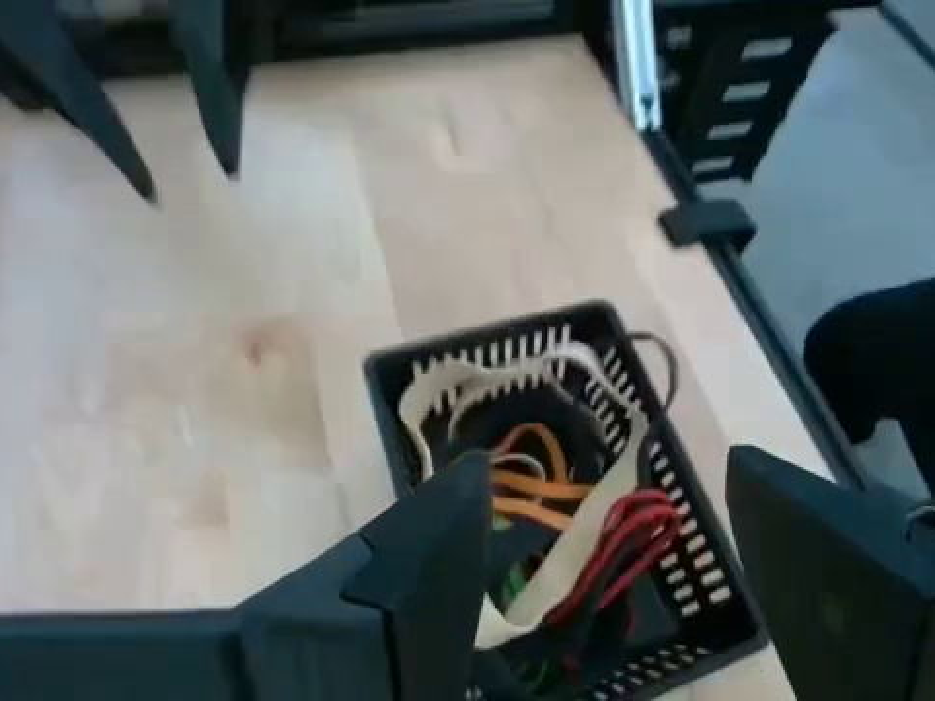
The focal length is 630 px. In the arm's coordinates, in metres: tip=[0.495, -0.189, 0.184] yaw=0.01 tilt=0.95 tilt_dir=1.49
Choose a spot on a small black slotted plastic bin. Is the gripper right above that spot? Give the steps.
Small black slotted plastic bin: at (700, 581)
Spot straight below the gripper: (526, 624)
Offset right in the image ≈ 0.069 m
Offset up in the image ≈ 0.020 m
Image right, in the arm's axes = (cos(yaw), sin(yaw)) = (cos(0.01), sin(0.01)) = (1.000, 0.010)
Image up, in the arm's axes = (-sin(yaw), cos(yaw)) = (-0.010, 1.000)
Move = offset right × image right + offset up × image up = 0.069 × (1.000, 0.010) + 0.020 × (-0.010, 1.000) = (0.069, 0.021) m
Target = tip + move = (0.495, -0.189) + (0.069, 0.021) = (0.564, -0.168) m
Distance to move = √(0.069² + 0.021²) = 0.072 m
Lined up (within 0.02 m)? 0.072 ≥ 0.02, so no
